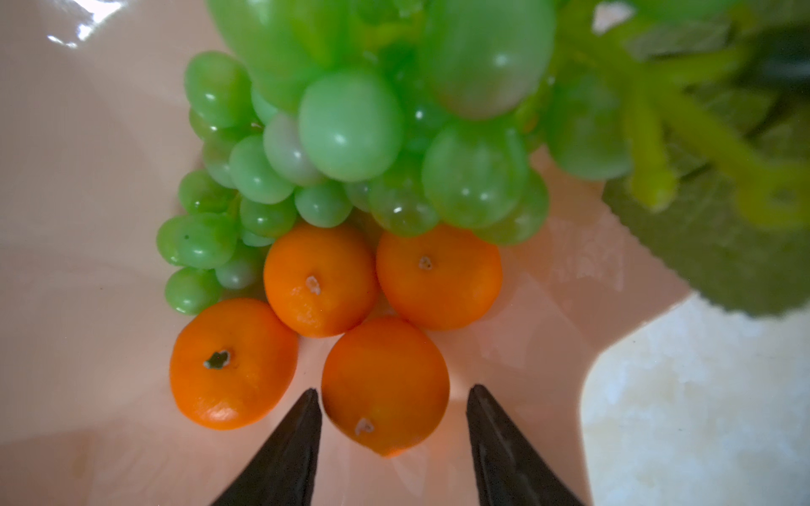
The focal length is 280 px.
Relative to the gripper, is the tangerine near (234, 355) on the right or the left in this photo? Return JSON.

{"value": "left"}

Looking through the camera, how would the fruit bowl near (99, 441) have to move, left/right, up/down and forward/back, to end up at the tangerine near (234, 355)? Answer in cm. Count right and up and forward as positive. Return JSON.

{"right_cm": 5, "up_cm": 3, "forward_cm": 0}

